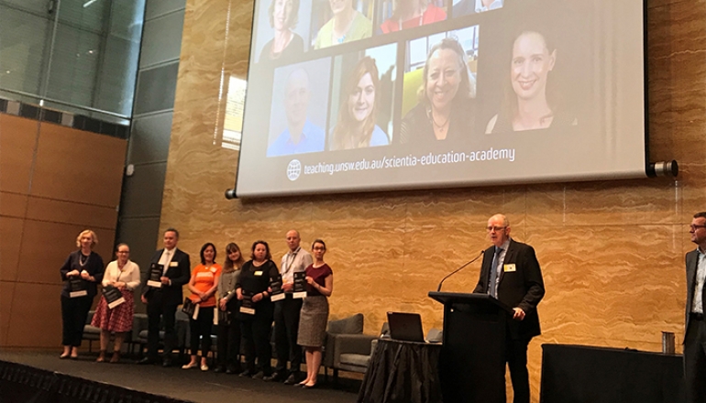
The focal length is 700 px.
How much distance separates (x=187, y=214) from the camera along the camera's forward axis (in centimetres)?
925

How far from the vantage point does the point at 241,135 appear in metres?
8.53

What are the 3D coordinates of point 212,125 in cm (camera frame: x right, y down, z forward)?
(-186, -100, 923)

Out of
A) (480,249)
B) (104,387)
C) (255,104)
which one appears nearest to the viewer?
(104,387)

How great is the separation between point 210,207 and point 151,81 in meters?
2.62

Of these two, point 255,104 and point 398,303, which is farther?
point 255,104

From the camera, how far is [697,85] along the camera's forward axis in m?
5.54

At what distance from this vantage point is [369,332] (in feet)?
23.3

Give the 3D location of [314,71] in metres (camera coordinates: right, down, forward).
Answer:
(-0.44, -1.48, 7.93)

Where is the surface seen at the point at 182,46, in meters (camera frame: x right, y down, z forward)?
(-2.43, -2.22, 9.95)

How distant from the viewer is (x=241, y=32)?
9.17 m

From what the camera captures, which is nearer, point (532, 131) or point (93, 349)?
point (532, 131)

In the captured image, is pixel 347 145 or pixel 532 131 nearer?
pixel 532 131

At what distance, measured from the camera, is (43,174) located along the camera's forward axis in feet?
31.4

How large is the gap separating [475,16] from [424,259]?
2.38 metres

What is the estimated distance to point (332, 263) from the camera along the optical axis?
7.60 meters

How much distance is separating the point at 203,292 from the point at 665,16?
4846 mm

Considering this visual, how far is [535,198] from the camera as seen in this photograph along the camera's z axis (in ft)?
20.4

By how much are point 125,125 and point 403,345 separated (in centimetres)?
760

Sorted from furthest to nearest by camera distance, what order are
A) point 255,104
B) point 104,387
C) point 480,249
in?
1. point 255,104
2. point 480,249
3. point 104,387

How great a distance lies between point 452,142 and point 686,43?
2104 mm

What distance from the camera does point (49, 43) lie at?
9.83 meters

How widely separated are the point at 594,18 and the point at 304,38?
3.47m
